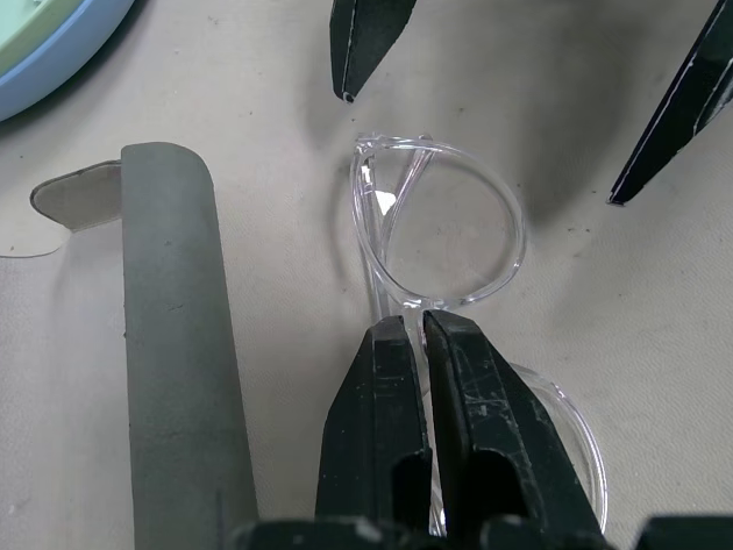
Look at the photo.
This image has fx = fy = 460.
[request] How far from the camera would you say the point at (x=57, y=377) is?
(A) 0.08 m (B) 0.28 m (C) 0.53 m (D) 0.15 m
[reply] D
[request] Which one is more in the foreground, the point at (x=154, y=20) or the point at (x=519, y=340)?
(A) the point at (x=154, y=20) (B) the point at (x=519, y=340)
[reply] B
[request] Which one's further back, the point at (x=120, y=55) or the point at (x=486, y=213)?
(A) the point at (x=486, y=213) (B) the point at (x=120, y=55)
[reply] B
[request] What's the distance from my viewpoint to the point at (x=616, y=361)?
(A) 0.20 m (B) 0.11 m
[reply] B
